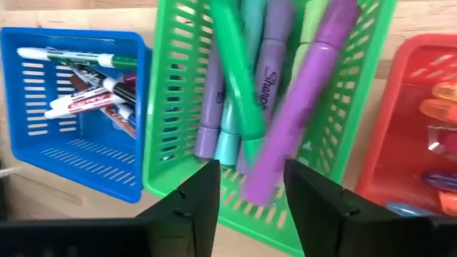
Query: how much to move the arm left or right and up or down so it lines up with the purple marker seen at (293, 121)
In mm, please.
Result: 22 to the right and 15 up
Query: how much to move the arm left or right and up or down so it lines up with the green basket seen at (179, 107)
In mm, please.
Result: 47 to the left and 13 up
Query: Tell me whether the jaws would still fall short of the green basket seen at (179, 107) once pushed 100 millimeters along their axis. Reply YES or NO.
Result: NO
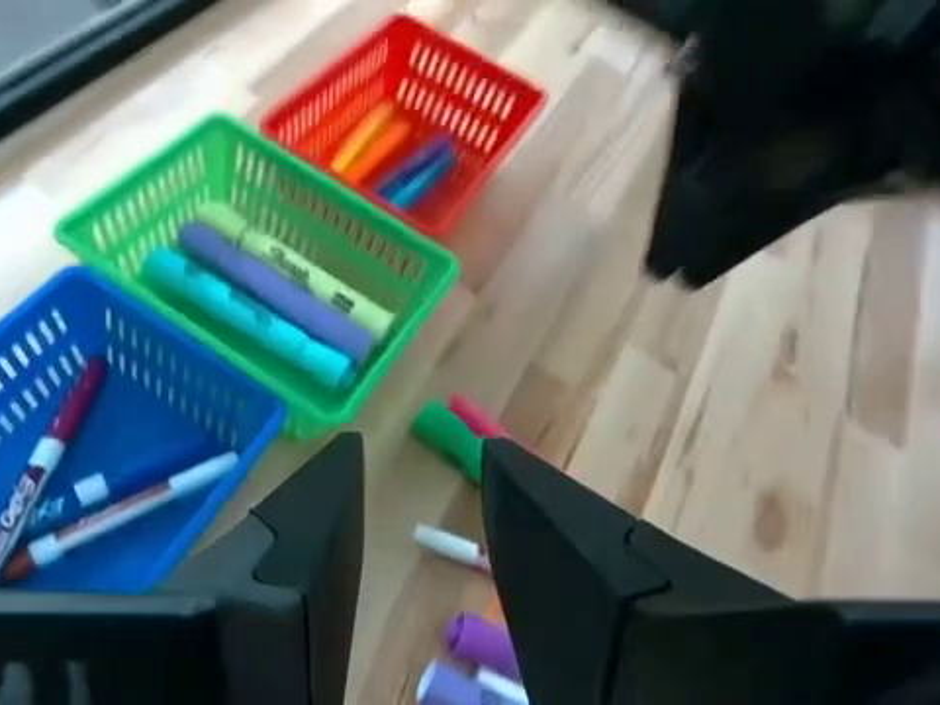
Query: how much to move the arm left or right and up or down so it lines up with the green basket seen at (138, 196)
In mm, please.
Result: 125 to the left and 25 up
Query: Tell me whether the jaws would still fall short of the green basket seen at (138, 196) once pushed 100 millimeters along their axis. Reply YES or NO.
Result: YES
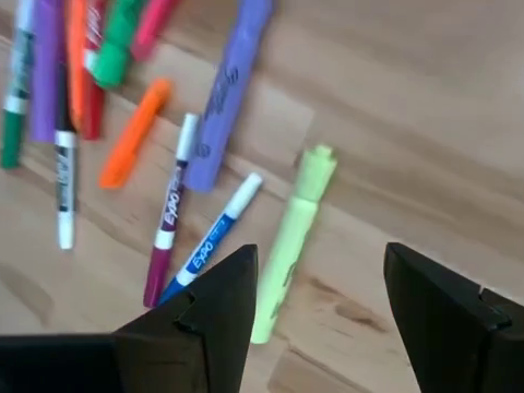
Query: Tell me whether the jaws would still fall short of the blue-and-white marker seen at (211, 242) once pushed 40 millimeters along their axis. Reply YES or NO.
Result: YES
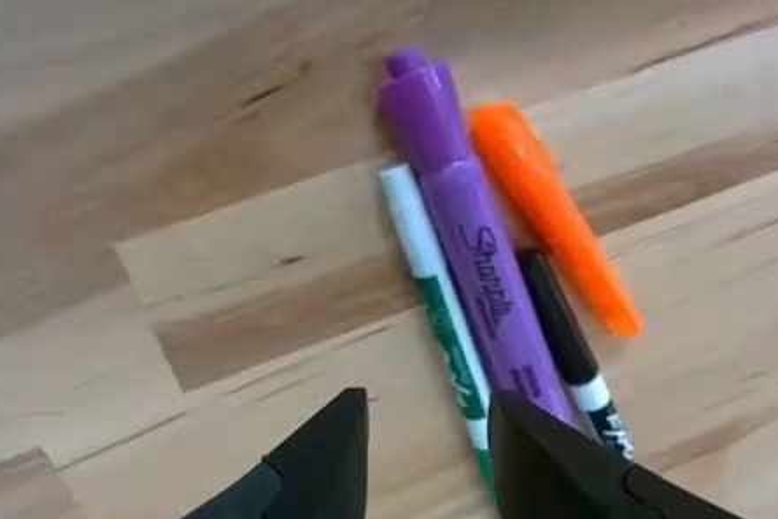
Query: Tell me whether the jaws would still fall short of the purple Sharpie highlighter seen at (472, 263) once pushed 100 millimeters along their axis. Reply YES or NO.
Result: NO
